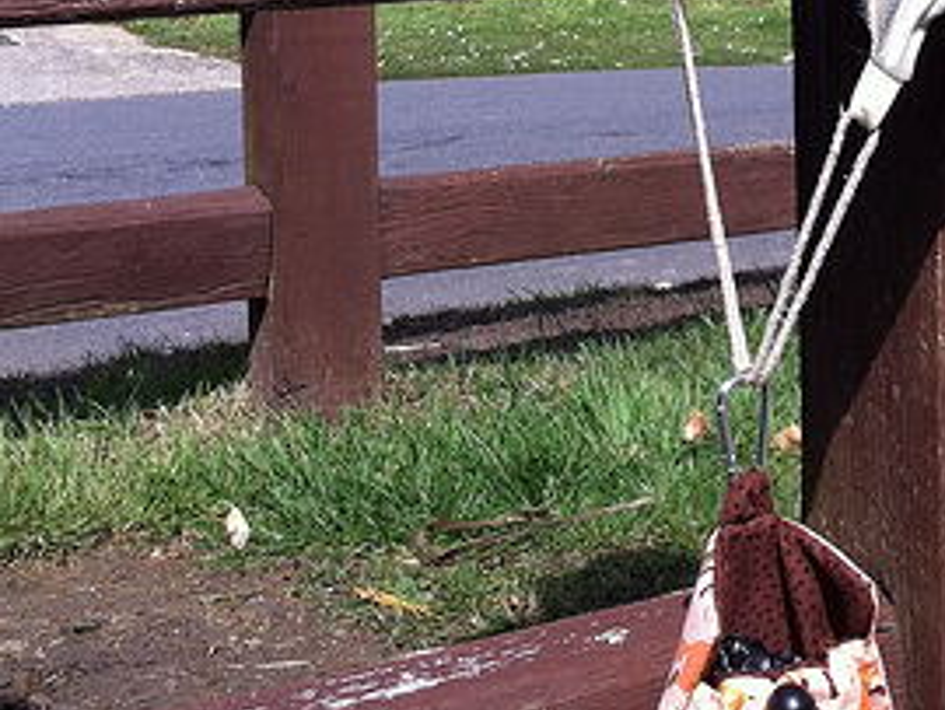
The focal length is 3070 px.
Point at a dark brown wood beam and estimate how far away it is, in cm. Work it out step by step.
Location: (579, 208)
Edges: (383, 229), (792, 183)
Apparent span = √((792 − 383)² + (229 − 183)²) = 412 px
Real span ≈ 37.3 cm
Distance from the camera = focal length × real span / apparent span = 3070 × 37.3 / 412 = 277.9 cm
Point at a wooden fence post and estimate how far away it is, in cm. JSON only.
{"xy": [309, 43], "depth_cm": 256.5}
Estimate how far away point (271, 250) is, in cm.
257.6
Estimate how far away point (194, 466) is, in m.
2.430
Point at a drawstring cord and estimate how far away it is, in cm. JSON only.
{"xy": [827, 176], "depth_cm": 132.2}
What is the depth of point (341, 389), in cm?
261.9
